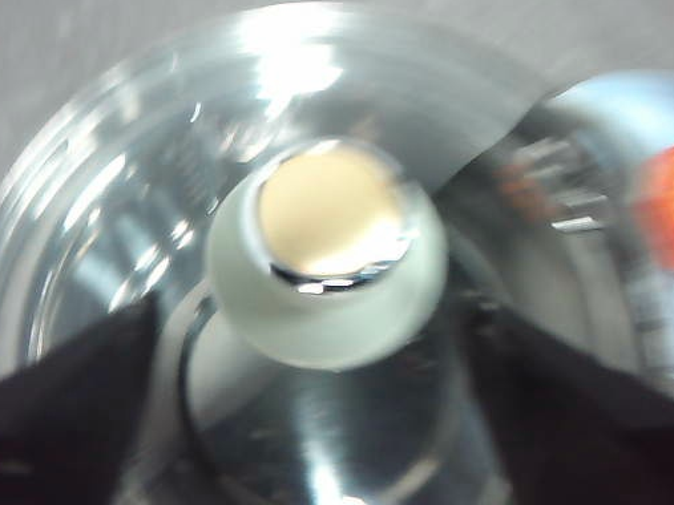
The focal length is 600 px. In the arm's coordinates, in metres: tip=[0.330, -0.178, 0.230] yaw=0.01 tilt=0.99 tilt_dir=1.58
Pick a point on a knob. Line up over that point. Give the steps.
Knob: at (327, 253)
Going straight down, the gripper lands at: (312, 493)
Offset right in the picture ≈ 0.004 m
Offset up in the picture ≈ 0.029 m
Picture right, in the arm's axes = (cos(yaw), sin(yaw)) = (cos(0.01), sin(0.01)) = (1.000, 0.010)
Picture up, in the arm's axes = (-sin(yaw), cos(yaw)) = (-0.010, 1.000)
Move = offset right × picture right + offset up × picture up = 0.004 × (1.000, 0.010) + 0.029 × (-0.010, 1.000) = (0.004, 0.029) m
New position = tip + move = (0.330, -0.178) + (0.004, 0.029) = (0.334, -0.149) m
Distance to move = √(0.004² + 0.029²) = 0.029 m
Lined up before moving (within 0.02 m)? 0.029 ≥ 0.02, so no
